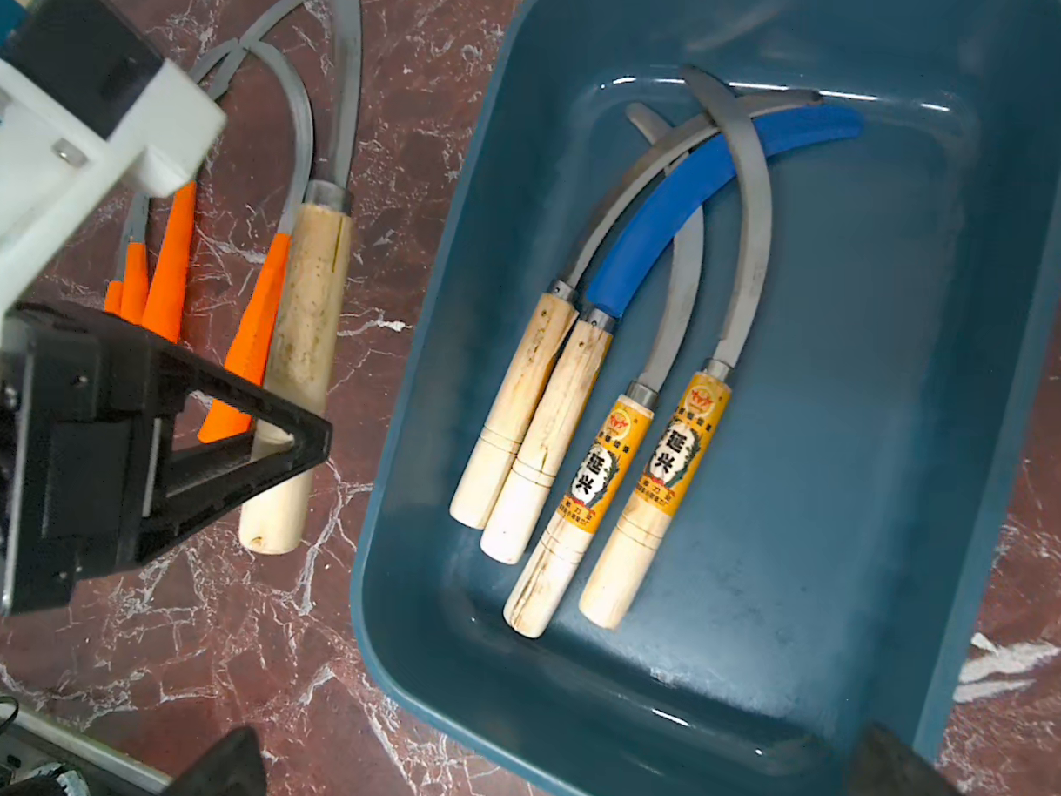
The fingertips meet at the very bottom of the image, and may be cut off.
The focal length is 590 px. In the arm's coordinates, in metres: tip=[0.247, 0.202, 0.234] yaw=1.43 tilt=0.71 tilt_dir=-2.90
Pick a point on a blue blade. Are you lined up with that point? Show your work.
Blue blade: pixel (691, 206)
Going straight down, the gripper lands at: (685, 609)
Error right in the image ≈ 0.012 m
Error up in the image ≈ 0.196 m
Image right, in the arm's axes = (cos(yaw), sin(yaw)) = (cos(1.43), sin(1.43)) = (0.140, 0.990)
Image up, in the arm's axes = (-sin(yaw), cos(yaw)) = (-0.990, 0.140)
Move = error right · image right + error up · image up = 0.012 · (0.140, 0.990) + 0.196 · (-0.990, 0.140) = (-0.192, 0.039) m
New position = tip + move = (0.247, 0.202) + (-0.192, 0.039) = (0.055, 0.241) m
Distance to move = √((-0.192)² + 0.039²) = 0.196 m
Lined up (within 0.02 m)? 0.196 ≥ 0.02, so no
